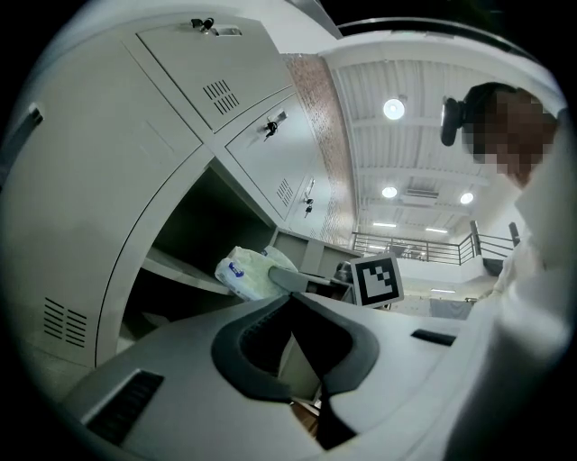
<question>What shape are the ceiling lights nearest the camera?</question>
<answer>Round</answer>
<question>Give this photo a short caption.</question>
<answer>A gripper by grey lockers</answer>
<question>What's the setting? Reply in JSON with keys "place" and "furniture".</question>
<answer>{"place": "indoors, under a high white ceiling", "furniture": "grey lockers"}</answer>
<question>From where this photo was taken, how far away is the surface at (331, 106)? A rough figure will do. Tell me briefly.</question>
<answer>Somewhere near 1.9 m.</answer>
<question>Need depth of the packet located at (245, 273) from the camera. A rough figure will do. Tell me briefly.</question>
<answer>I'd say 0.2 m.</answer>
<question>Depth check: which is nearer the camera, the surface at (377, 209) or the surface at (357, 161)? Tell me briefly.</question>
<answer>Closer: the surface at (357, 161)</answer>
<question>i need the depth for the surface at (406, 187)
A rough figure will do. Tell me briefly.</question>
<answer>About 3.8 m.</answer>
